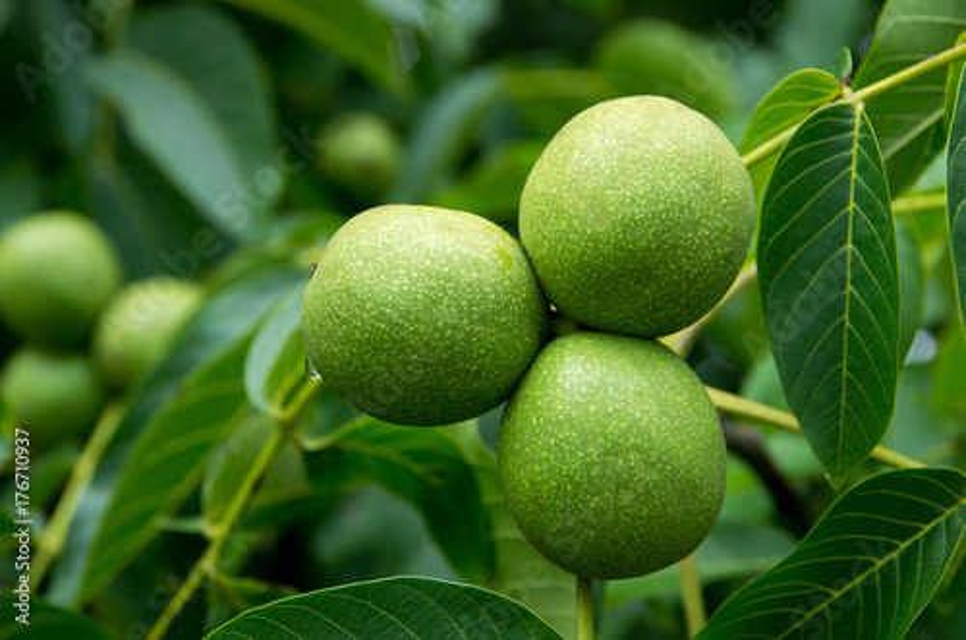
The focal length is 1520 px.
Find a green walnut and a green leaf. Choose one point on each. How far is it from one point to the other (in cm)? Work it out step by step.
Green walnut: at (611, 457), depth ≈ 27.6 cm
Green leaf: at (831, 285), depth ≈ 29.0 cm
Offset in the image plane ≈ 5.4 cm
Depth offset = 29.0 - 27.6 = 1.4 cm
Straight-line distance = √(offset in the image plane² + depth offset²) = √(5.4² + 1.4²) = 5.6 cm
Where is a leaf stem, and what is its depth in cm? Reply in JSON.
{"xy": [793, 424], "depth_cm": 32.7}
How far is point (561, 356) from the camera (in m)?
0.288
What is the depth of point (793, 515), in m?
0.419
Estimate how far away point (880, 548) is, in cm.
29.7
